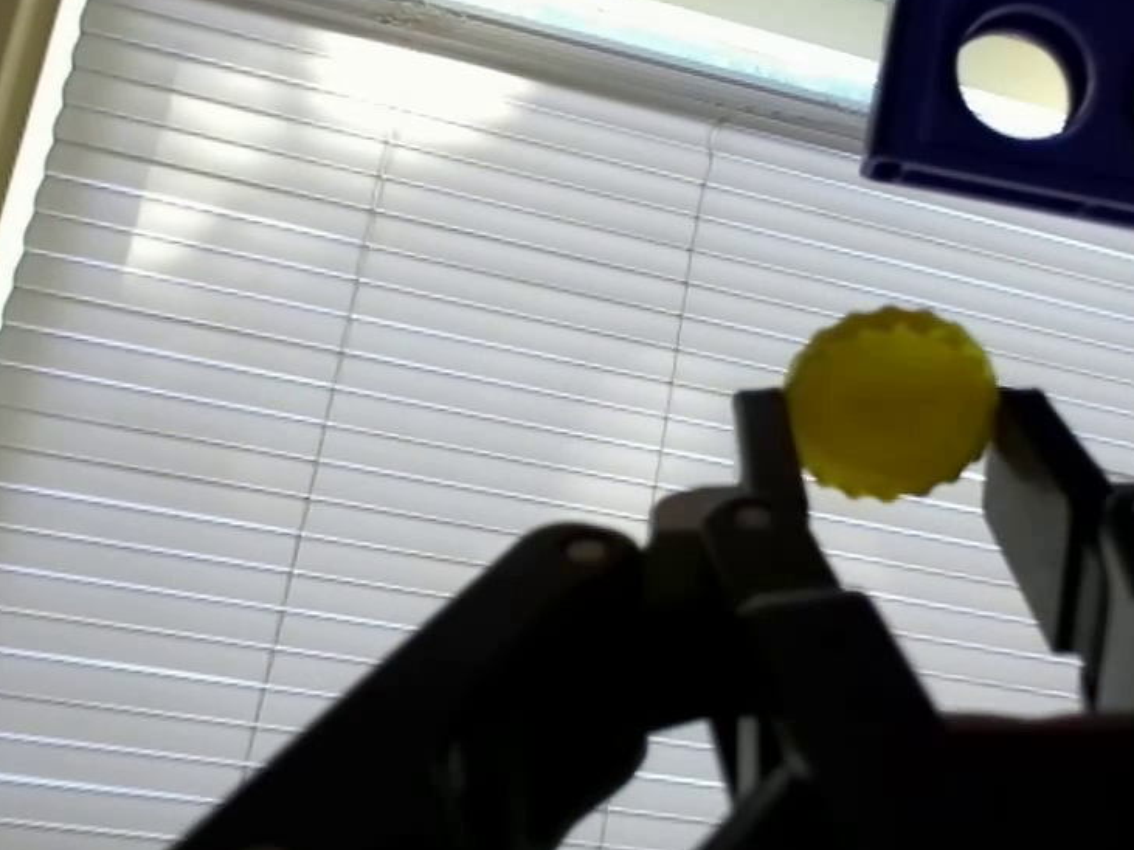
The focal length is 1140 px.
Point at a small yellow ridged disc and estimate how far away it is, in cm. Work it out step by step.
Position in the image: (888, 388)
Edge pixels: (874, 311), (911, 493)
Apparent size = sqrt((911 - 874)^2 + (493 - 311)^2) = 186 px
Actual size: about 2.6 cm
Depth = focal length * actual size / apparent size = 1140 * 2.6 / 186 = 15.9 cm
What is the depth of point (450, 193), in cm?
67.6
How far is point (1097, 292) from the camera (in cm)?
75.9
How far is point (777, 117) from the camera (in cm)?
71.9
